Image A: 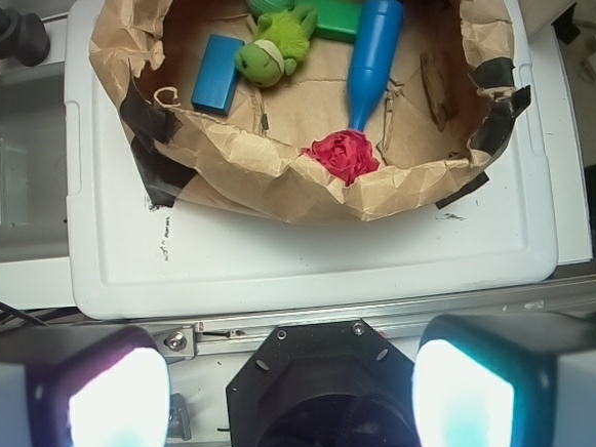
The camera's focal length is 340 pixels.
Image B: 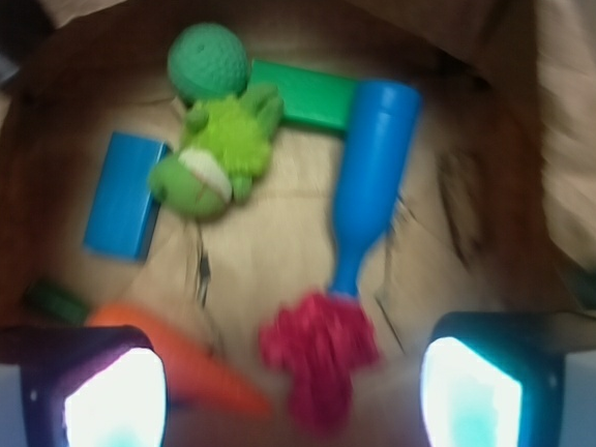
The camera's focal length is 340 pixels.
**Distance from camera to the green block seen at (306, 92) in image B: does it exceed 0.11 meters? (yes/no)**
Yes.

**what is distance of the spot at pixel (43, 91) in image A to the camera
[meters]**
0.299 meters.

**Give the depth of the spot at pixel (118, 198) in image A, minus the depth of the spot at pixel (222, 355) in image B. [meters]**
0.107 meters.

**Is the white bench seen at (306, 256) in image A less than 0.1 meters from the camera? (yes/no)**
No.

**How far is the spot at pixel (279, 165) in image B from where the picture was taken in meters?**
0.190 meters.

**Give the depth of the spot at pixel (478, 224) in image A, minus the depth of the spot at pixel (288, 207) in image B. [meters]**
0.105 meters.

